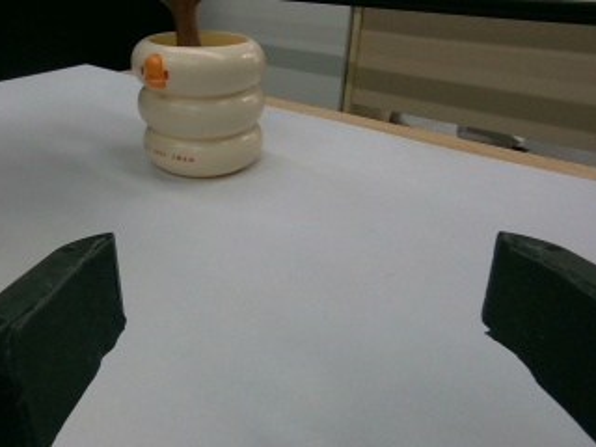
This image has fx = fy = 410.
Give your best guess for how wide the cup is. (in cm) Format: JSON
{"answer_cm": 9.7}
